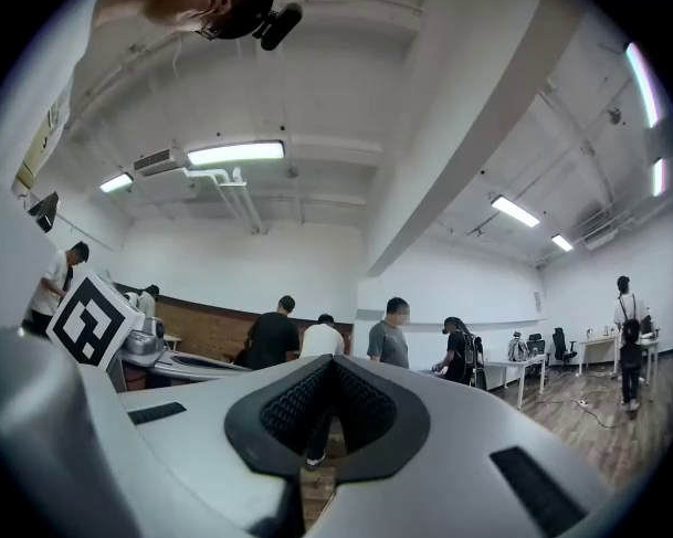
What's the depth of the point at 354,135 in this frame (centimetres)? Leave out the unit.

168.2

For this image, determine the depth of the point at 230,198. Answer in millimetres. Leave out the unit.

2007

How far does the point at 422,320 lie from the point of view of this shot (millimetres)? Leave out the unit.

2561

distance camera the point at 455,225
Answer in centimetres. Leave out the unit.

282.7

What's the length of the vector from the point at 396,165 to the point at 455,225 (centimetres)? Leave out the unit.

217.6

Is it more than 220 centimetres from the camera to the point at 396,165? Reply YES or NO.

NO

